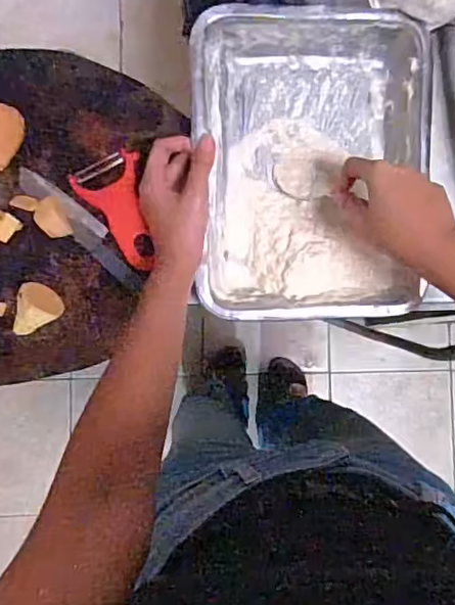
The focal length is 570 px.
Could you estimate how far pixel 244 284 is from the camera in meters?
0.560

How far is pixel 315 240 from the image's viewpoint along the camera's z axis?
0.539 metres

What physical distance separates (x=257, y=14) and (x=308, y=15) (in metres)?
0.046

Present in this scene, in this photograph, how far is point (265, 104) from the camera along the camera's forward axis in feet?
1.821

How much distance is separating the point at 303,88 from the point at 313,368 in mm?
877

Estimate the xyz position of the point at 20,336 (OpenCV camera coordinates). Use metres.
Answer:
(-0.183, 0.030, 0.529)

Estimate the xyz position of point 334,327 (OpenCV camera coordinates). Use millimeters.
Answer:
(254, 59, 1332)

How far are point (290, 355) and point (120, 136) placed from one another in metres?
0.878

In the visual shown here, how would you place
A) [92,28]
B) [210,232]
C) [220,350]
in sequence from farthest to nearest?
[220,350], [92,28], [210,232]

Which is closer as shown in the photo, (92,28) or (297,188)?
(297,188)

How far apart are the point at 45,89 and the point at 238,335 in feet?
2.750

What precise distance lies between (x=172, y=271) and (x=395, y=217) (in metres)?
0.184

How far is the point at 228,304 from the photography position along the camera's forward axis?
1.769 feet

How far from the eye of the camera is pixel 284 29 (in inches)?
20.26

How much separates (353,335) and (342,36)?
893mm

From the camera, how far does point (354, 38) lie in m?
0.529

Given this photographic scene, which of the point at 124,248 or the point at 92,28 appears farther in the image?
the point at 92,28

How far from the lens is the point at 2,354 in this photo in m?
0.531

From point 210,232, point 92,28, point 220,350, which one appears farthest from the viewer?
point 220,350

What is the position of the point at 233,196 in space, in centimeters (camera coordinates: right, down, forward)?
(0.7, -10.4, 56.0)

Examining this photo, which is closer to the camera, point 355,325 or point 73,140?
point 73,140

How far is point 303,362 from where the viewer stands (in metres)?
1.340

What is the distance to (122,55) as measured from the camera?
889 millimetres
